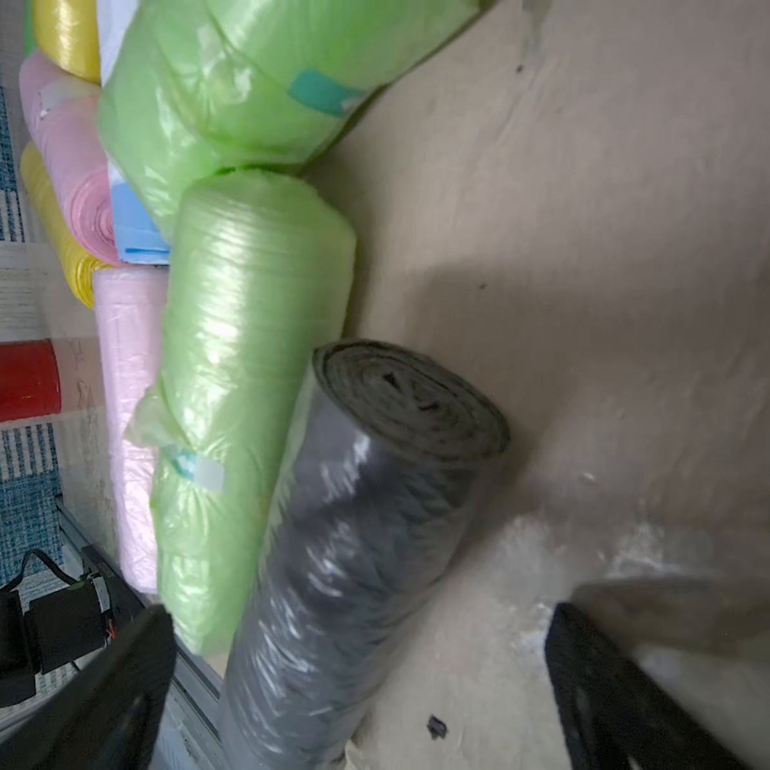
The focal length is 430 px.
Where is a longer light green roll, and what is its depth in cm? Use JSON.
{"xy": [260, 263], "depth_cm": 10.7}
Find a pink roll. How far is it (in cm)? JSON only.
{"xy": [59, 97], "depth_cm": 20.8}
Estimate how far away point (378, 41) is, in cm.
8.7
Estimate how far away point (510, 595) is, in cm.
10.9
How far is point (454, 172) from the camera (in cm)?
10.7
